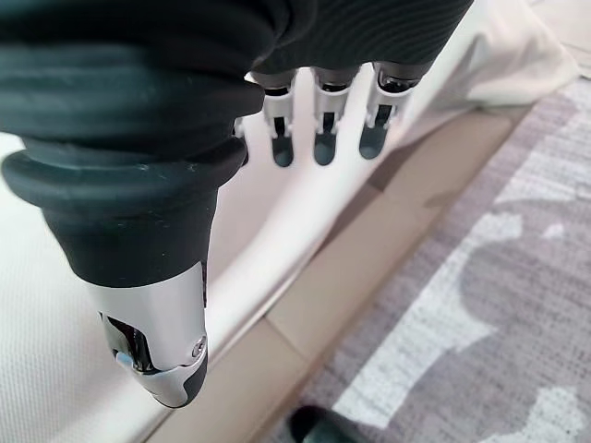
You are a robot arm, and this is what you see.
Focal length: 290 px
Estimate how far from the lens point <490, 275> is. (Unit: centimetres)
47.1 cm
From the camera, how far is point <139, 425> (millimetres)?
250 mm
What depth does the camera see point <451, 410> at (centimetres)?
40.7 cm
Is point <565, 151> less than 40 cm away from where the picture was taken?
no
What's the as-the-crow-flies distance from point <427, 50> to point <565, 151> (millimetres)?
645 mm
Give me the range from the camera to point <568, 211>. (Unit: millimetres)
486 mm
